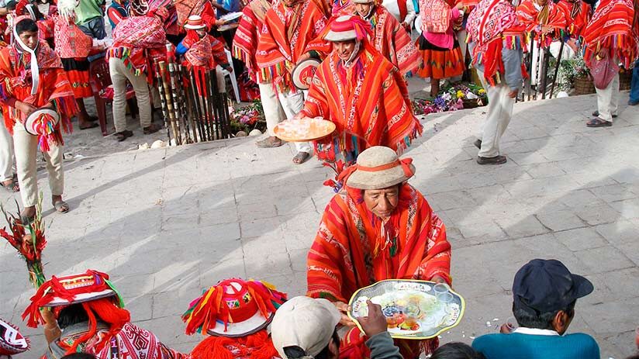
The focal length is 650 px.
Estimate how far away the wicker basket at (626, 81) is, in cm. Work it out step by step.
Edge pixels: (625, 71), (625, 90)
Actual span ~ 27.0 cm
Span in the image = 90 - 71 = 19 px
Distance = focal length * actual span / span in the image = 650 * 27.0 / 19 = 923.7 cm
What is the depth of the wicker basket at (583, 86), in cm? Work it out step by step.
Edge pixels: (573, 90), (595, 90)
Actual span ~ 30.6 cm
Span in the image = 595 - 573 = 22 px
Distance = focal length * actual span / span in the image = 650 * 30.6 / 22 = 904.1 cm
